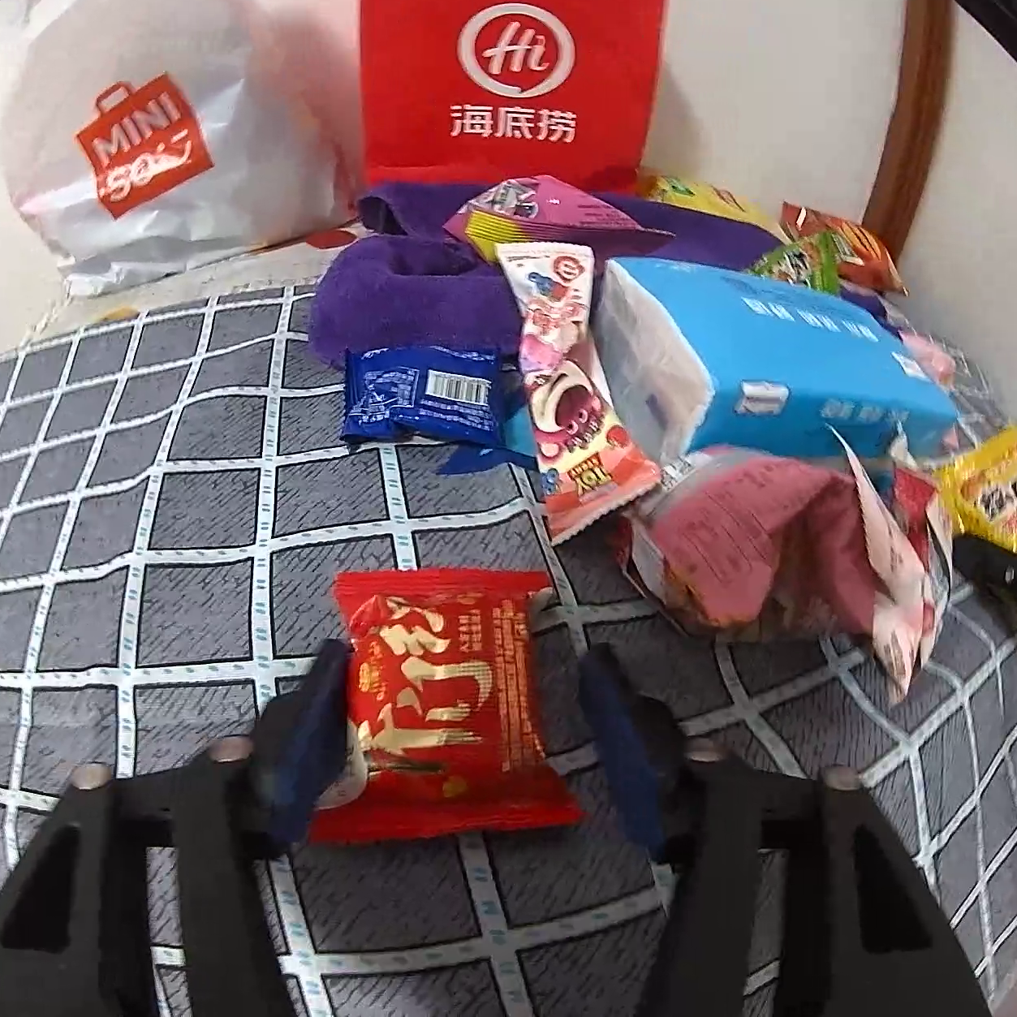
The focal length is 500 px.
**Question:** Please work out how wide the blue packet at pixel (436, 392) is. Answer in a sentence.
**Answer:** The blue packet at pixel (436, 392) is roughly 5.7 cm across.

